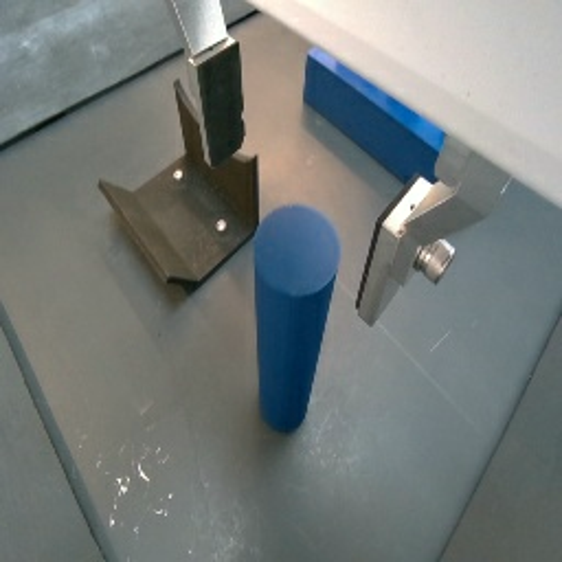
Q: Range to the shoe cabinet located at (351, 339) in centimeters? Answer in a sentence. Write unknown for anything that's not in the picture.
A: unknown
Q: Looking at this photo, what's the depth of the surface at (249, 372) in centimeters? Answer in a sentence.
A: Looking through the camera, the surface at (249, 372) is about 29.1 cm away.
Q: Does the camera see the surface at (437, 418) at a greater distance than the surface at (477, 534)? True or false?
A: True
Q: Find the scuffed grey metal floor. Give the pixel, then the depth in centimeters. Write unknown for anything that's not in the picture.
A: (132, 473), 25.5 cm
